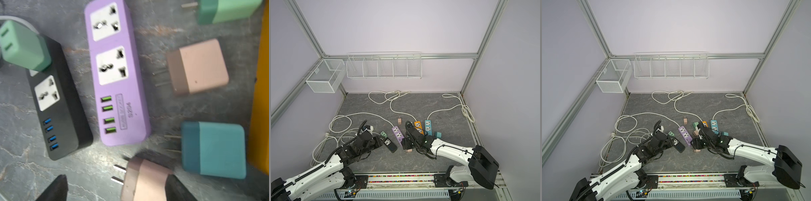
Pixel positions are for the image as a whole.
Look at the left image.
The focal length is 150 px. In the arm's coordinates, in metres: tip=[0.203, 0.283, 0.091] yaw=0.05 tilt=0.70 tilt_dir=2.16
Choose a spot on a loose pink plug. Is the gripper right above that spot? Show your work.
Loose pink plug: pixel (146, 195)
Where the gripper would land: (138, 158)
Offset right in the picture ≈ 0.010 m
Offset up in the picture ≈ -0.029 m
Picture right, in the arm's axes = (cos(yaw), sin(yaw)) = (cos(0.05), sin(0.05)) = (0.999, 0.050)
Picture up, in the arm's axes = (-sin(yaw), cos(yaw)) = (-0.050, 0.999)
Move = offset right × picture right + offset up × picture up = 0.010 × (0.999, 0.050) + (-0.029) × (-0.050, 0.999) = (0.011, -0.028) m
Target = tip + move = (0.203, 0.283) + (0.011, -0.028) = (0.214, 0.255) m
Distance to move = √(0.011² + (-0.028)²) = 0.030 m
Lined up (within 0.02 m)? 0.030 ≥ 0.02, so no
